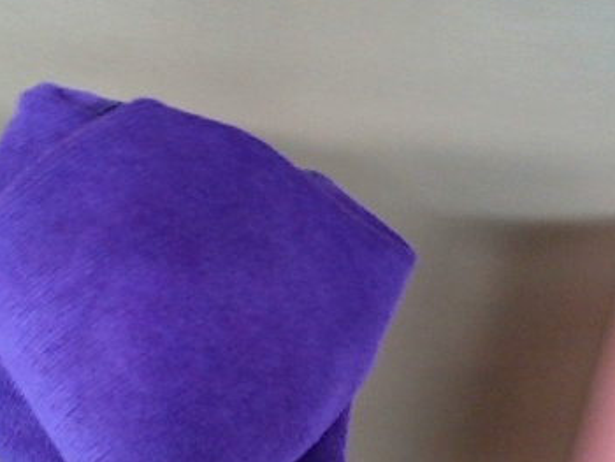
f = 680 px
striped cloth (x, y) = striped cloth not found
